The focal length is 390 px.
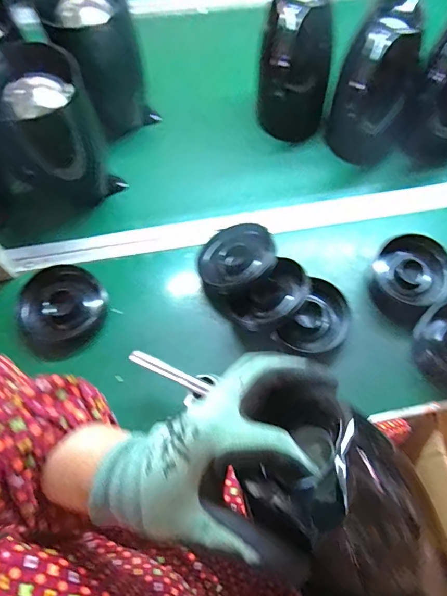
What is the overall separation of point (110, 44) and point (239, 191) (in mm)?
262

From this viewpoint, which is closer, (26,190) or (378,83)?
(378,83)

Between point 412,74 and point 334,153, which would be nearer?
point 412,74

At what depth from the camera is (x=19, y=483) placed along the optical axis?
23.5 cm

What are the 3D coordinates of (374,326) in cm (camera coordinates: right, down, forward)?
(23.9, 4.8, 58.9)

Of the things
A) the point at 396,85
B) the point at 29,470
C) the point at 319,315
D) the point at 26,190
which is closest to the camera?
the point at 29,470

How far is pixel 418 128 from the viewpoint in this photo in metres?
0.679

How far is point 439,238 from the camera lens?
0.623 metres

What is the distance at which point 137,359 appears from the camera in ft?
1.710

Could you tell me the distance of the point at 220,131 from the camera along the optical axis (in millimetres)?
776

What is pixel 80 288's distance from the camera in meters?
0.629

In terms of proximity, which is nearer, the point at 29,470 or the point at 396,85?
the point at 29,470

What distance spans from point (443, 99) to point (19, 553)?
78.9 centimetres

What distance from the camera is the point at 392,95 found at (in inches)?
25.59

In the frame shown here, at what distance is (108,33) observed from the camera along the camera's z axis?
0.629 m

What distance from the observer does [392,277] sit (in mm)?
599

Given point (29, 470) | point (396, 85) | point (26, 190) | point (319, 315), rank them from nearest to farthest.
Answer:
point (29, 470)
point (319, 315)
point (396, 85)
point (26, 190)

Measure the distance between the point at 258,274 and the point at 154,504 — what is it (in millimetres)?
402

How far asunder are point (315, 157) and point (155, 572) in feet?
2.277

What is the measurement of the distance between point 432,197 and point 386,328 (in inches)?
10.04

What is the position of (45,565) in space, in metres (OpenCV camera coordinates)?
(-0.109, 0.165, 0.227)

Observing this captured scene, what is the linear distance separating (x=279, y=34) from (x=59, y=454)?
60.6 centimetres

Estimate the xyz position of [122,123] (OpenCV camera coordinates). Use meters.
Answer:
(-0.162, -0.279, 0.728)
